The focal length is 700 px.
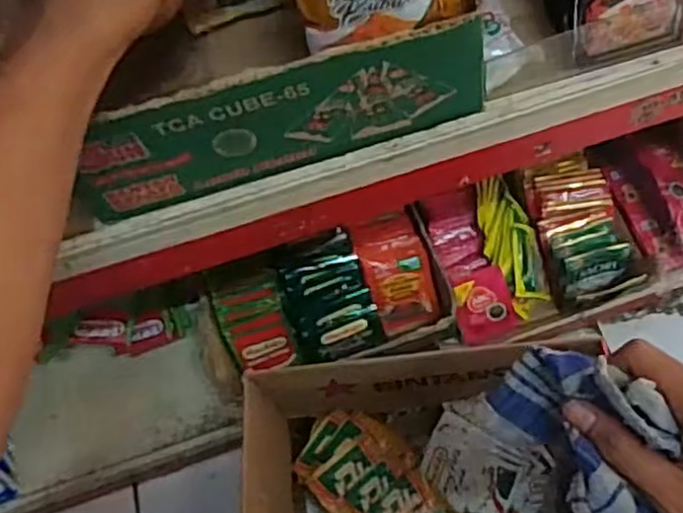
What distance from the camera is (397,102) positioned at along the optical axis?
0.42m

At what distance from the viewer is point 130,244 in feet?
1.49

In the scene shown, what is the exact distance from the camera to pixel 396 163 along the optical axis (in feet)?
1.50

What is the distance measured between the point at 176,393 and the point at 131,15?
59.6 centimetres

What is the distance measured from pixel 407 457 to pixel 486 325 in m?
0.17

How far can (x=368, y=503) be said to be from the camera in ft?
2.34

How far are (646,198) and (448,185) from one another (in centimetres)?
42.5

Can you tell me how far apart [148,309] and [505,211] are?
1.383 ft

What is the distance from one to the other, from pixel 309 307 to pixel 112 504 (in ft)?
1.15

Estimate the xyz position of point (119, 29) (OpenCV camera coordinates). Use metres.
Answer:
(-0.098, -0.105, 0.342)

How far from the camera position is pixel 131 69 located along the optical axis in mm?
494

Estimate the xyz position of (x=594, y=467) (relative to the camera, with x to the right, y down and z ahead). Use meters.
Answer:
(0.127, 0.105, 0.336)

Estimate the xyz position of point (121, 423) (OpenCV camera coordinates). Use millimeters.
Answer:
(-244, 190, 869)

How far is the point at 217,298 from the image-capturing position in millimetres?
794

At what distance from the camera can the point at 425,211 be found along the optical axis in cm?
82.0

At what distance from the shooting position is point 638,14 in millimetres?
418

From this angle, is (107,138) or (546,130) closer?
(107,138)

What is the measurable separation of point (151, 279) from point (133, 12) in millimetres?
191

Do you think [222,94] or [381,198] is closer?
[222,94]

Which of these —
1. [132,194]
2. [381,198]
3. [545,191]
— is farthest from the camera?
[545,191]

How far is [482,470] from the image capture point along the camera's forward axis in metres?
0.70

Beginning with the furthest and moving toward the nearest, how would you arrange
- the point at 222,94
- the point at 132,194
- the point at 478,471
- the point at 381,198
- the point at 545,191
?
the point at 545,191 → the point at 478,471 → the point at 381,198 → the point at 132,194 → the point at 222,94

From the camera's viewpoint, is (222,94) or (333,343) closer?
(222,94)
